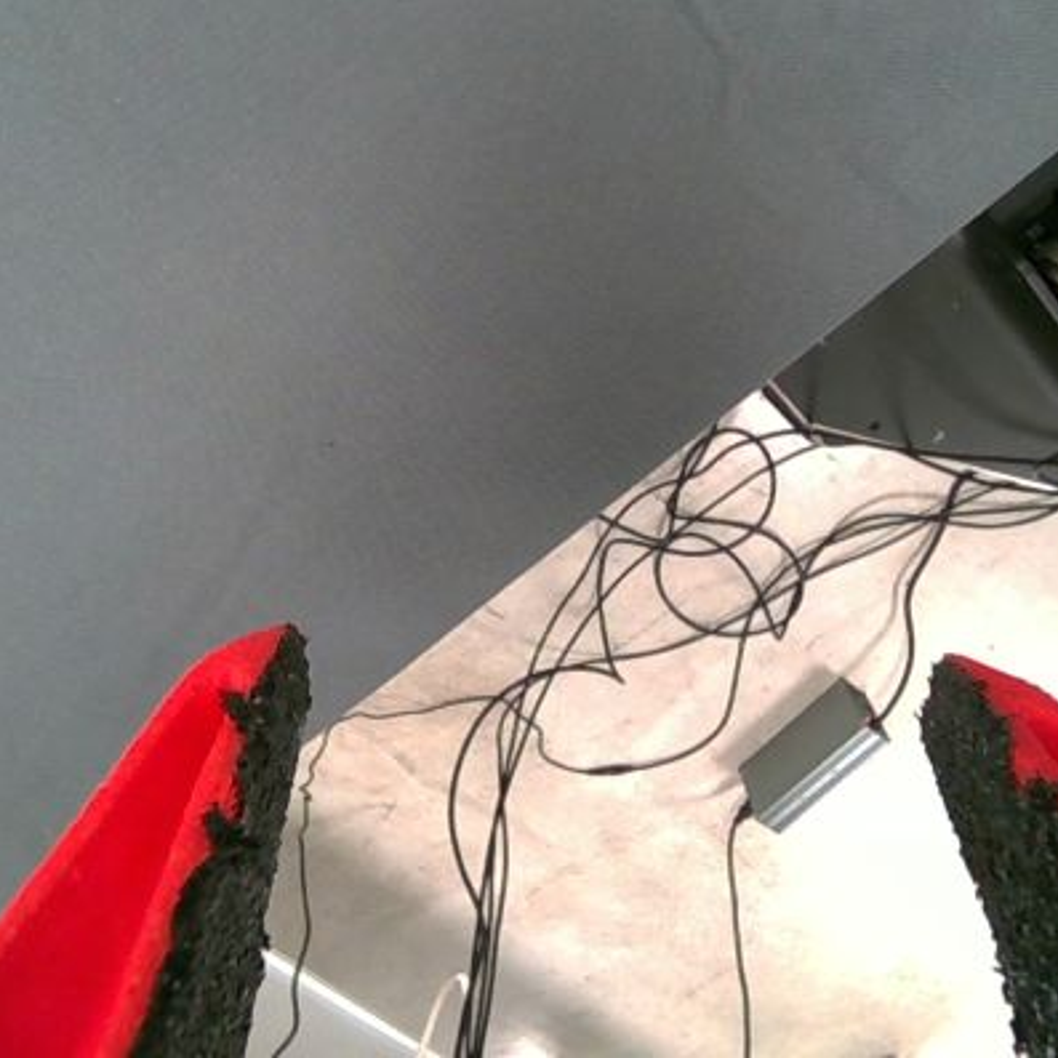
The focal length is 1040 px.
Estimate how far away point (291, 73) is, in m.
0.214
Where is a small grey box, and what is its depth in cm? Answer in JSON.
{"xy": [832, 736], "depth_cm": 139.3}
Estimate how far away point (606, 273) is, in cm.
23.6
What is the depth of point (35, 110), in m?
0.214
